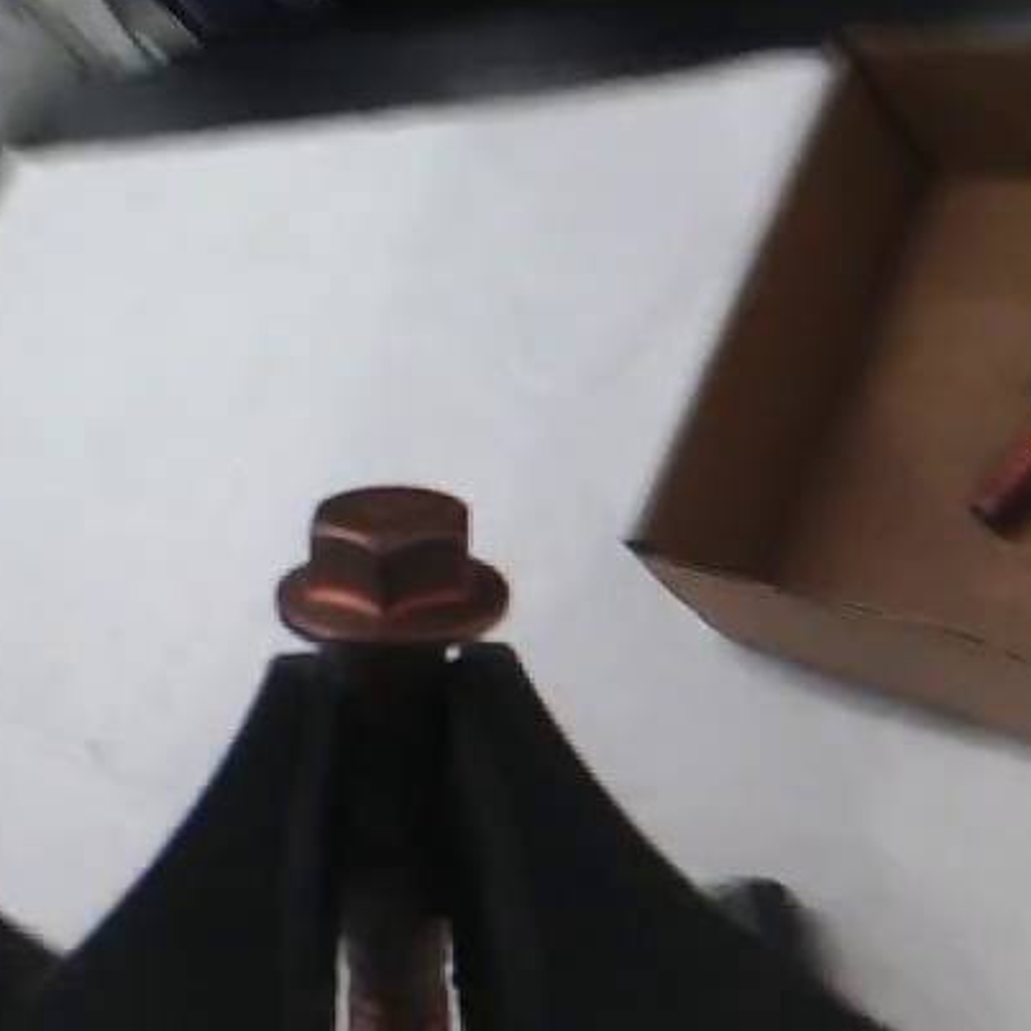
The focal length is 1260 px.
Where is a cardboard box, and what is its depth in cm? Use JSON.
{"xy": [970, 205], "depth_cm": 35.4}
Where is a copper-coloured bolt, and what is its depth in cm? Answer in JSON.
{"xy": [390, 576], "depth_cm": 10.1}
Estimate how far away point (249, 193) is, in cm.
60.5
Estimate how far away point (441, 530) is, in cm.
10.4
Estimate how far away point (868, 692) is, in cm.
30.0
